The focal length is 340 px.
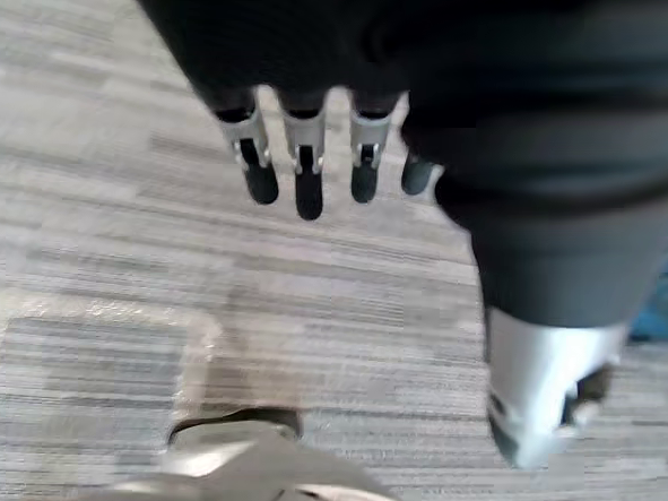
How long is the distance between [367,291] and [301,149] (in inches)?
19.21

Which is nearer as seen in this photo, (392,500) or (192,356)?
(392,500)

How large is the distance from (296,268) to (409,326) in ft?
0.748

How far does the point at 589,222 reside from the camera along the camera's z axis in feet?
0.150

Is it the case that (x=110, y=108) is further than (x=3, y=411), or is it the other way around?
(x=110, y=108)

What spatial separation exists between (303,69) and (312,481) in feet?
0.712

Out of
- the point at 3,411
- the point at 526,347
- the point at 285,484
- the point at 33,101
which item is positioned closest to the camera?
the point at 526,347

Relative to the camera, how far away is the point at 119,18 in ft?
2.140

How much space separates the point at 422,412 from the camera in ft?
1.855

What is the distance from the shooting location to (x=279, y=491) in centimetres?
18.4

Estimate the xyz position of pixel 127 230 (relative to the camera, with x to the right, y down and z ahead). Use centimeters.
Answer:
(-32.4, -3.1, 54.5)

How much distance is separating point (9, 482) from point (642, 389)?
3.603 ft

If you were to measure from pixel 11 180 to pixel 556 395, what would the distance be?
2.345 ft

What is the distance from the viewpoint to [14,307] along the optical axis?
481 mm

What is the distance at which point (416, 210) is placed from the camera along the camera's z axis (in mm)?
686

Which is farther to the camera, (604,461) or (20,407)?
(604,461)

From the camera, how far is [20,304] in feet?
1.589

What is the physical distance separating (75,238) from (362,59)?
0.609m

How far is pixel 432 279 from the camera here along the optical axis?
2.123 feet

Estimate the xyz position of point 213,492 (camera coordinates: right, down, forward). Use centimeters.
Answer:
(-6.3, 12.7, 17.6)

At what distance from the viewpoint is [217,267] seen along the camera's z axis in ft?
1.834

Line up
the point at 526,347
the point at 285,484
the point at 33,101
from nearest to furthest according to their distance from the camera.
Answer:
the point at 526,347 < the point at 285,484 < the point at 33,101

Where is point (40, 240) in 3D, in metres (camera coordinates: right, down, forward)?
(-0.432, -0.014, 0.513)
